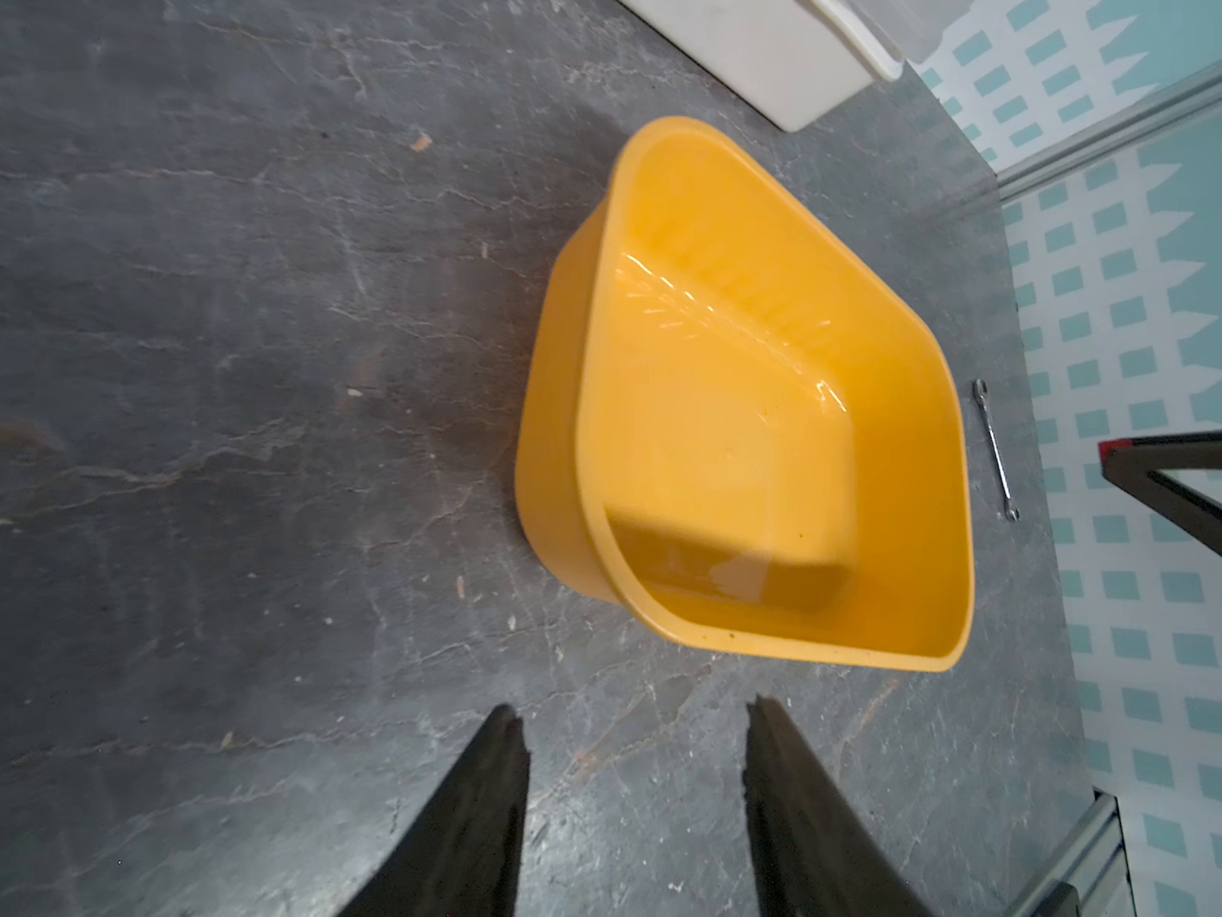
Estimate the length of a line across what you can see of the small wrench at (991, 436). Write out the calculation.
Physical size ≈ 13.6 cm
Edges: (977, 378), (1013, 520)
Size in the image = √((1013 - 977)² + (520 - 378)²) = 146 px
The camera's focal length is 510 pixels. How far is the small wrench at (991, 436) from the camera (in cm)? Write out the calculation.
Depth = focal length · physical size / size in the image = 510 · 13.6 / 146 = 47.5 cm
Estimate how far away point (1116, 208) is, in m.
0.645
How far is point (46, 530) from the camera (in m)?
0.114
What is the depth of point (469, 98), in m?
0.197
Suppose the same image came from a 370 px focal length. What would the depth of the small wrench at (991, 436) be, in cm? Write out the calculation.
Depth = focal length · physical size / size in the image = 370 · 13.6 / 146 = 34.5 cm
